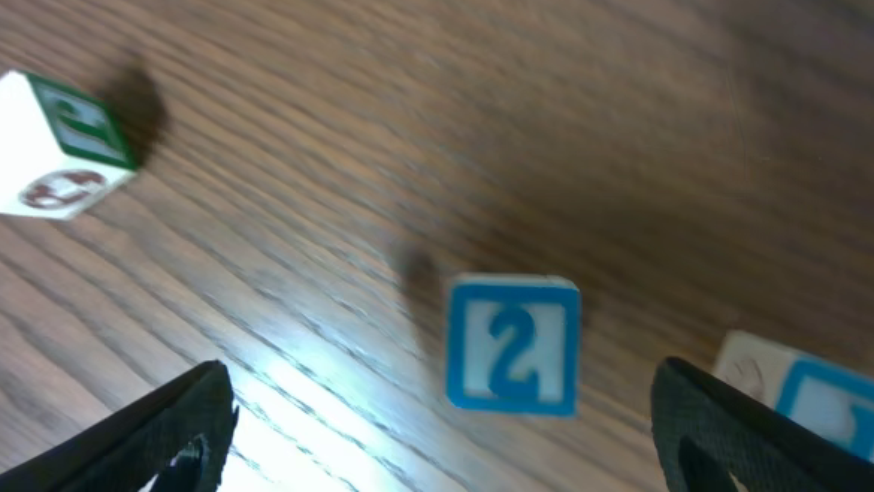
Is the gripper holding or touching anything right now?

No, nothing

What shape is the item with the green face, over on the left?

It's a cube.

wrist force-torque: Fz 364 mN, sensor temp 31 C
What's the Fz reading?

364 mN

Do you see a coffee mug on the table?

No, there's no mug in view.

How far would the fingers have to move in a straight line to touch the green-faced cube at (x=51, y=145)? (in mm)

It's 127 mm.

